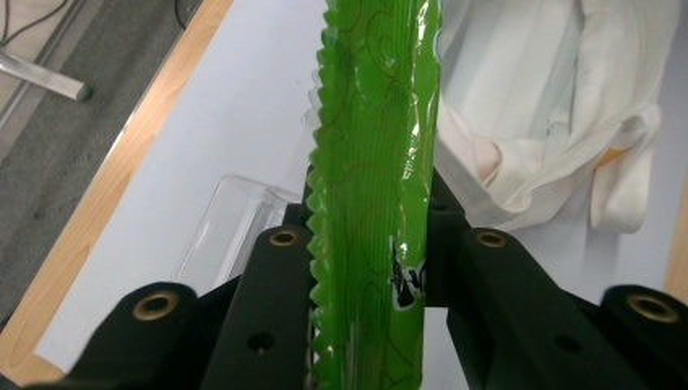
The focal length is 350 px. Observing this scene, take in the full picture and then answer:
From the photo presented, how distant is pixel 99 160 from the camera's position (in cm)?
118.6

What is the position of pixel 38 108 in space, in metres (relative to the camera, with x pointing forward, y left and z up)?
(1.292, 1.131, 0.322)

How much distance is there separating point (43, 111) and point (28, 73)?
0.15m

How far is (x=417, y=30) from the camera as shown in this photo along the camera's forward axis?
80 millimetres

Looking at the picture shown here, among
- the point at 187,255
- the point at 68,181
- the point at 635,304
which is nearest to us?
the point at 635,304

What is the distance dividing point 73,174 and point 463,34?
52.28 inches

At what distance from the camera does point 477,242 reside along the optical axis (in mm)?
76

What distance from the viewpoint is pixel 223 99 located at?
39.5 cm

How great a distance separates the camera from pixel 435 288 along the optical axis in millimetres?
83

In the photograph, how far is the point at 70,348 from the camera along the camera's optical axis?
1.122 ft

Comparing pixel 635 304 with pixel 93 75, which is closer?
pixel 635 304

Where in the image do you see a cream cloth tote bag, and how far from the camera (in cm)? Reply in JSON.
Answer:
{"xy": [550, 104], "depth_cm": 33.6}

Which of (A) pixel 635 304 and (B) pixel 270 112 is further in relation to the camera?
(B) pixel 270 112

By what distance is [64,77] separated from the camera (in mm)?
1265

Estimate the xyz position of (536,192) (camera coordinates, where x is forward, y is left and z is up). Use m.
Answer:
(0.257, -0.141, 0.002)

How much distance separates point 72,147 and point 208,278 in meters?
1.23

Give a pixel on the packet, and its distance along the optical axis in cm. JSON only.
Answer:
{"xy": [374, 177], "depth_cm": 7.8}

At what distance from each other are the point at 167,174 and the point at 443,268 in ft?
1.20

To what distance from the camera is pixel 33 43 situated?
1367 millimetres
